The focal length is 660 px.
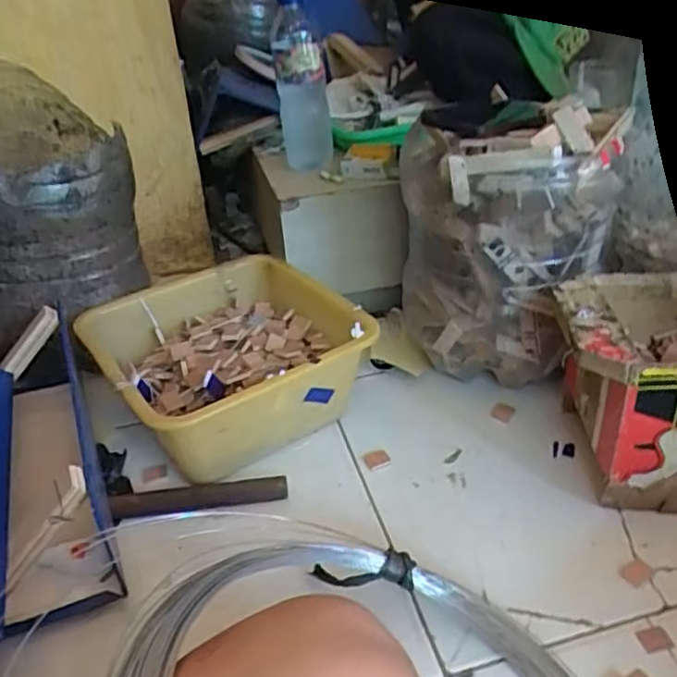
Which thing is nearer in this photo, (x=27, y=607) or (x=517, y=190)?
(x=27, y=607)

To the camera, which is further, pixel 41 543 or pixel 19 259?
pixel 19 259

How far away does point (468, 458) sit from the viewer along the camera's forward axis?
0.71 m

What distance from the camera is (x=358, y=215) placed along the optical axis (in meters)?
0.90

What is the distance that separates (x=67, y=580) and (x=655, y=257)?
2.255 feet

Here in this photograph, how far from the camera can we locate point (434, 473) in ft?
2.28

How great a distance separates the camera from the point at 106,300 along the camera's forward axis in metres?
0.80

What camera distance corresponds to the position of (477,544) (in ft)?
2.03

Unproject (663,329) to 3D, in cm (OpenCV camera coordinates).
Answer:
(34.0, -0.9, 69.2)

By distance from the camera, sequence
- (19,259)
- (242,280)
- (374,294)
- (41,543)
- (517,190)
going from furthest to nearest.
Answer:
(374,294), (242,280), (19,259), (517,190), (41,543)

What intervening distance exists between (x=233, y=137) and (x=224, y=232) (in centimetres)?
18.5

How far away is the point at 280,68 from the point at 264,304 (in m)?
0.30

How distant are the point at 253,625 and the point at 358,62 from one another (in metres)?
1.23

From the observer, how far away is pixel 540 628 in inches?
21.25

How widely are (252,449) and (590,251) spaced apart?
42.4cm

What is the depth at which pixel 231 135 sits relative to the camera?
41.65 inches

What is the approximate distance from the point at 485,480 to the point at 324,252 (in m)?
0.39

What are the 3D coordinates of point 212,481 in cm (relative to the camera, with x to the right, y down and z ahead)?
(-13.2, 14.9, 69.1)

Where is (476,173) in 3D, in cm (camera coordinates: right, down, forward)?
(14.2, -17.0, 68.0)

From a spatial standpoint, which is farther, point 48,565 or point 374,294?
point 374,294

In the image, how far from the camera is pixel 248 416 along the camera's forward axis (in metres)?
0.65

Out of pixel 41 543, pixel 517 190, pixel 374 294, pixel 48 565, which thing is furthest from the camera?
pixel 374 294

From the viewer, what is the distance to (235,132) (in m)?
1.05
